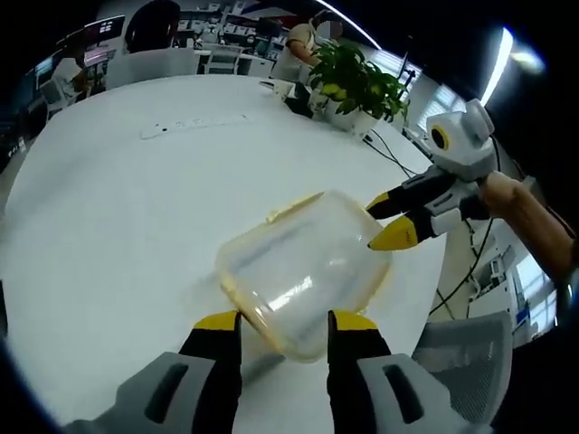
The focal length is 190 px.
From the look of it, pixel (177, 259) is 18.1 centimeters from the camera.
From the look of it, pixel (213, 201) is 24.3 centimeters from the camera.
Going straight from pixel (213, 201) to pixel (218, 176) covers 5.2 centimeters.
The z-distance from the camera to pixel (347, 147) is 52.4 centimeters.
The image puts pixel (168, 228) at a depth of 19.7 centimeters.
Ranking pixel (375, 316) and pixel (218, 176) by depth, the farther comes out as pixel (218, 176).
As the crow flies, pixel (206, 250) to pixel (375, 316) is 23.2 centimeters.
